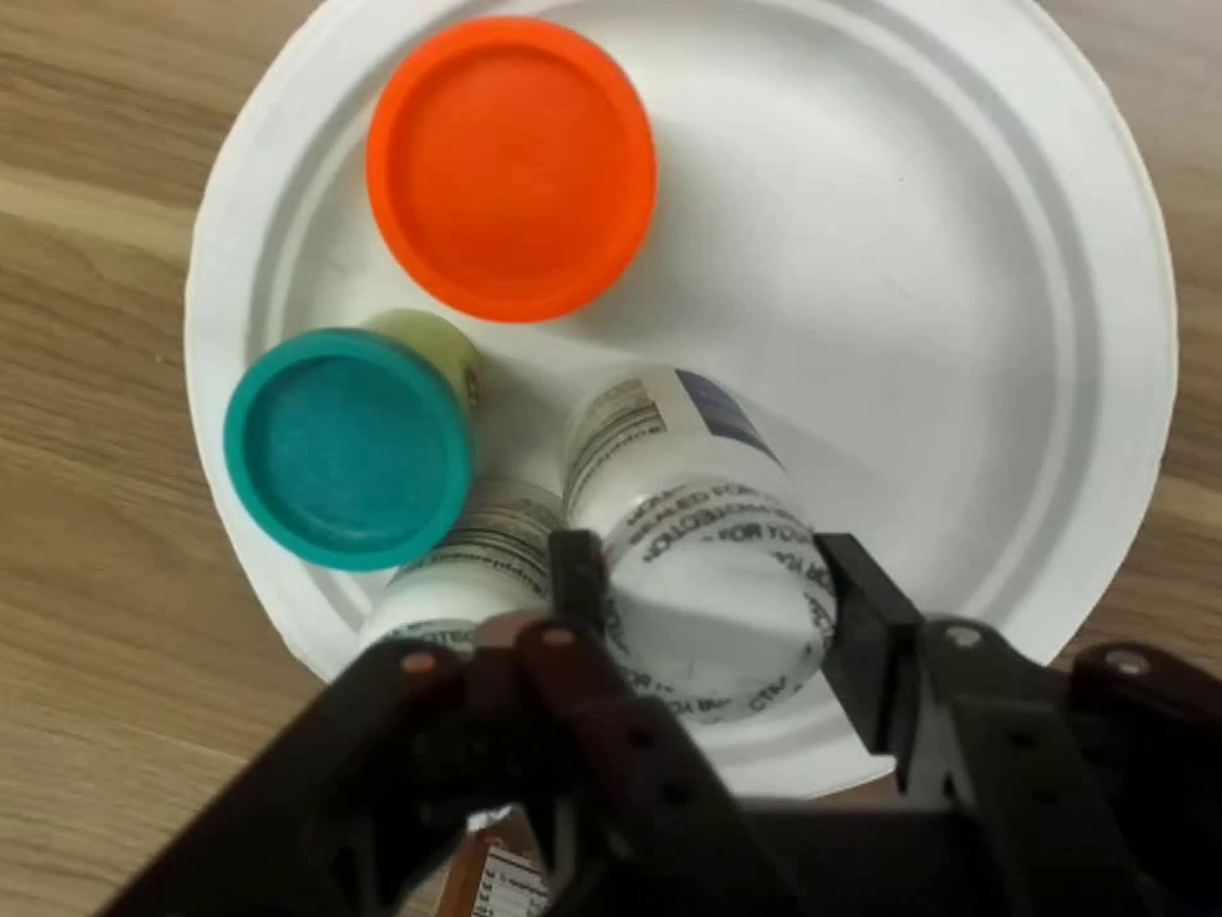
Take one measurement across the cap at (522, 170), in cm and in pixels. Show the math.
Real span ≈ 4.9 cm
Edges: (367, 170), (654, 170)
Apparent span = 654 - 367 = 287 px
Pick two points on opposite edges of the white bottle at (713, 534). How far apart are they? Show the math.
Real span ≈ 3.5 cm
Edges: (611, 575), (797, 501)
Apparent span = √((797 - 611)² + (575 - 501)²) = 200 px
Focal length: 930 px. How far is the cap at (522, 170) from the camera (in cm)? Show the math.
Distance = focal length × real span / apparent span = 930 × 4.9 / 287 = 15.9 cm
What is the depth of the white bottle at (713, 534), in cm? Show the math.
Distance = focal length × real span / apparent span = 930 × 3.5 / 200 = 16.3 cm
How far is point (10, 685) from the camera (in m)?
0.296
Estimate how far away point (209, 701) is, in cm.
28.6
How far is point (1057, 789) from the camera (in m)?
0.089
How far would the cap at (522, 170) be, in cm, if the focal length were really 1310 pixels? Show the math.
Distance = focal length × real span / apparent span = 1310 × 4.9 / 287 = 22.4 cm
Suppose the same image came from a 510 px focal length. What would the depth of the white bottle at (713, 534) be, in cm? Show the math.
Distance = focal length × real span / apparent span = 510 × 3.5 / 200 = 8.9 cm
